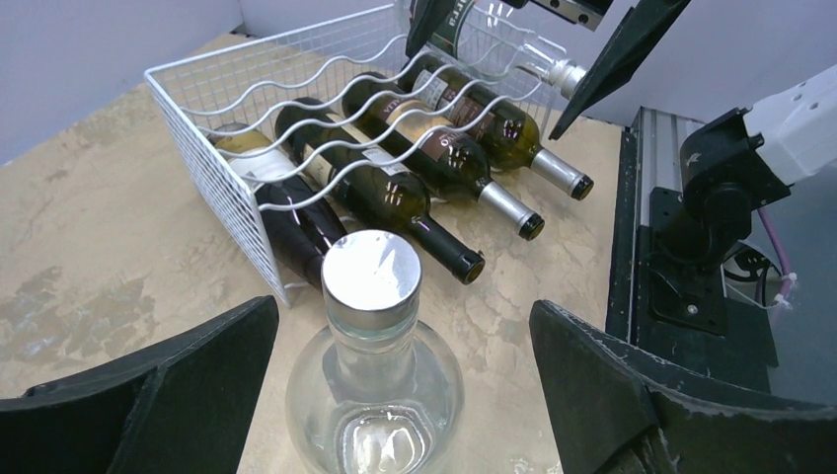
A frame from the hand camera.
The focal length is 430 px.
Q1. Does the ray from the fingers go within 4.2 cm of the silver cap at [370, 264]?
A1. yes

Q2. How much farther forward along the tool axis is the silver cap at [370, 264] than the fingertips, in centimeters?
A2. 0.7 cm

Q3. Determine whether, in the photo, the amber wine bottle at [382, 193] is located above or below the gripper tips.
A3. above

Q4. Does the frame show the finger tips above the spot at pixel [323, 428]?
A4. yes

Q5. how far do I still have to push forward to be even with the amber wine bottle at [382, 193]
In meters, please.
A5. 0.225 m

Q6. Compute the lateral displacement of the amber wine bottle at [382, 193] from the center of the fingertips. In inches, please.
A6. 1.3 in left

